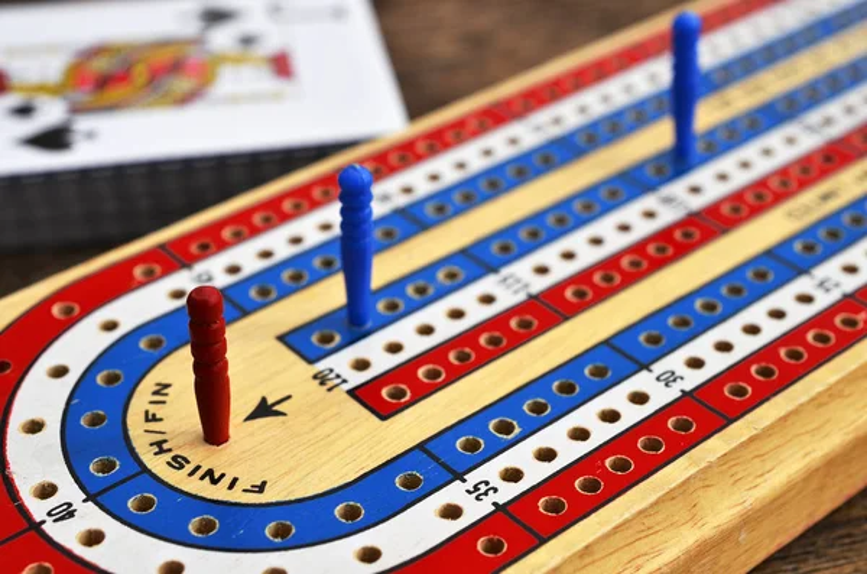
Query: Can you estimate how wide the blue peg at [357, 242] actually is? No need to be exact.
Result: 6 mm
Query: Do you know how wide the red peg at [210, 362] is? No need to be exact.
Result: 6 mm
